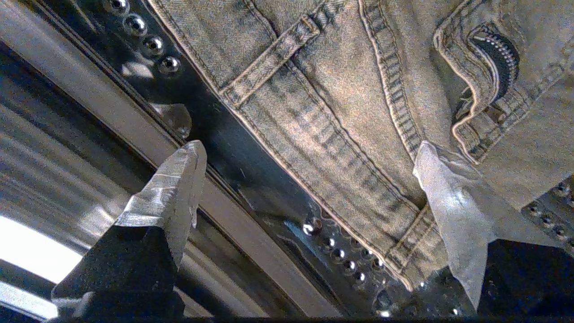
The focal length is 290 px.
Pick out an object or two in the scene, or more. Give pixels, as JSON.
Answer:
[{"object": "denim garment", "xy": [340, 112]}]

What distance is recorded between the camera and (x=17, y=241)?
18.4 cm

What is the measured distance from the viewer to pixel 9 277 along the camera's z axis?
17.0 centimetres

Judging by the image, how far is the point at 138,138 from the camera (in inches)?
7.41
